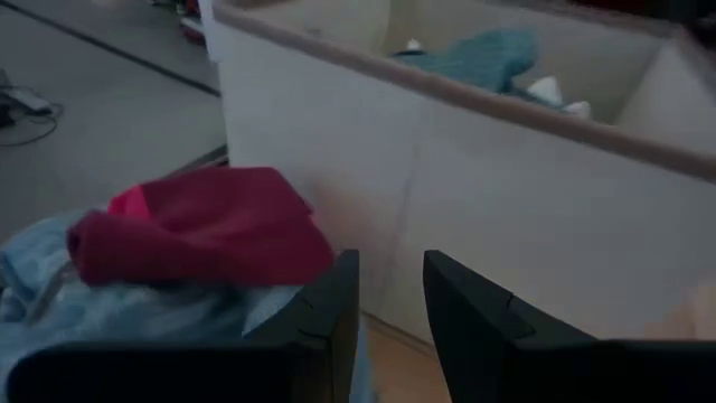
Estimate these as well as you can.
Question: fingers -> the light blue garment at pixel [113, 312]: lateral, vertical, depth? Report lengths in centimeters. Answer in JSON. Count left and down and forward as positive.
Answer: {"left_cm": 12.1, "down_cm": 4.5, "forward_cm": 3.8}

